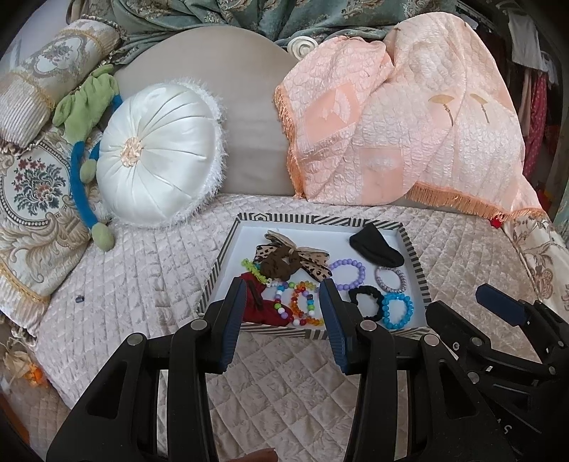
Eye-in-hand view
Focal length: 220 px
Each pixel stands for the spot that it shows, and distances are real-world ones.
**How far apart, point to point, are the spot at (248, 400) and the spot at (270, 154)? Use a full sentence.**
The spot at (270, 154) lies at a distance from the spot at (248, 400) of about 511 millimetres.

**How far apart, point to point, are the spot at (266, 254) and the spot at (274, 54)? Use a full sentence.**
The spot at (274, 54) lies at a distance from the spot at (266, 254) of about 501 millimetres.

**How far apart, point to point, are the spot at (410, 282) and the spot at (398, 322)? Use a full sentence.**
The spot at (398, 322) lies at a distance from the spot at (410, 282) of about 83 millimetres.

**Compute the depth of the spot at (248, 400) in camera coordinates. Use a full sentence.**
The spot at (248, 400) sits 203 millimetres from the camera.

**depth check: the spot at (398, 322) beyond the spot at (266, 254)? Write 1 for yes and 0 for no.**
0

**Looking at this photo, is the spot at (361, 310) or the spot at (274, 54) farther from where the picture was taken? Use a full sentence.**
For the spot at (361, 310) versus the spot at (274, 54), the deeper object is the spot at (274, 54).

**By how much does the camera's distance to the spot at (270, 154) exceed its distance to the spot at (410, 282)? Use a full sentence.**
How much farther the spot at (270, 154) is than the spot at (410, 282) from the camera: 206 millimetres.

